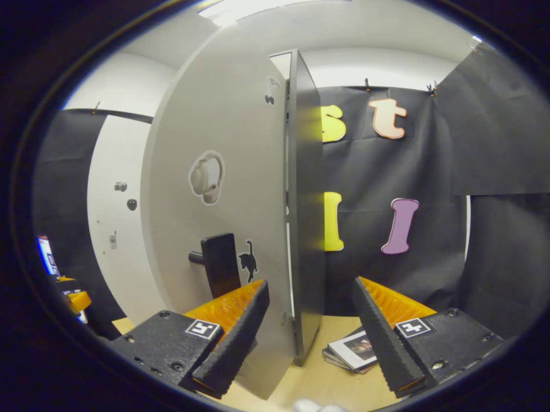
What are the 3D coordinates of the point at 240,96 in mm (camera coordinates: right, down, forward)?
(-51, -155, 192)

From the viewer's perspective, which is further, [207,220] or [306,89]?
[306,89]

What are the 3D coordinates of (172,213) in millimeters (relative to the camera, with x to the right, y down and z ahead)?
(-82, 6, 129)

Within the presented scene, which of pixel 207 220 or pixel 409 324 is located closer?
pixel 409 324

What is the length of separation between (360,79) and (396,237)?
97.6 cm

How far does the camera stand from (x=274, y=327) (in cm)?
26.0

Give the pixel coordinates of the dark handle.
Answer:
[220, 264]

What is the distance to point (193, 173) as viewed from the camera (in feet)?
0.490

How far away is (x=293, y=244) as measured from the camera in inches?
12.63

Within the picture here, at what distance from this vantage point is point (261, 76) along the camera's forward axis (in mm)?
226

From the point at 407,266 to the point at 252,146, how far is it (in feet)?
2.837

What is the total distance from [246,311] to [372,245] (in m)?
0.774

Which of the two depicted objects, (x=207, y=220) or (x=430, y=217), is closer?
(x=207, y=220)

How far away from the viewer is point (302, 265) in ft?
1.111

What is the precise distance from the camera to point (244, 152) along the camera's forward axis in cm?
21.6

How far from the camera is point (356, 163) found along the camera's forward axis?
73.7 centimetres

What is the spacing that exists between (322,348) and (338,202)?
70.9 cm

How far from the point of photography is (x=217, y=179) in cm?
17.8
